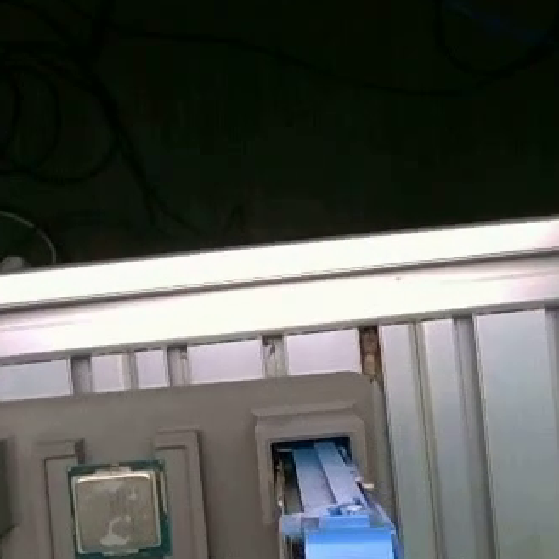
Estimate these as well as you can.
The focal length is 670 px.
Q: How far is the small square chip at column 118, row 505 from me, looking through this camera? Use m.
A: 0.257 meters.
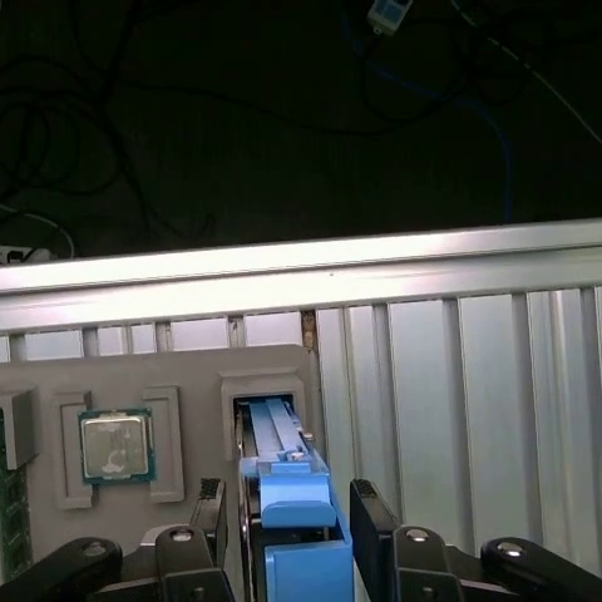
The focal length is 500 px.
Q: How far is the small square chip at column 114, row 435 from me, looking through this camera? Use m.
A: 0.250 meters.
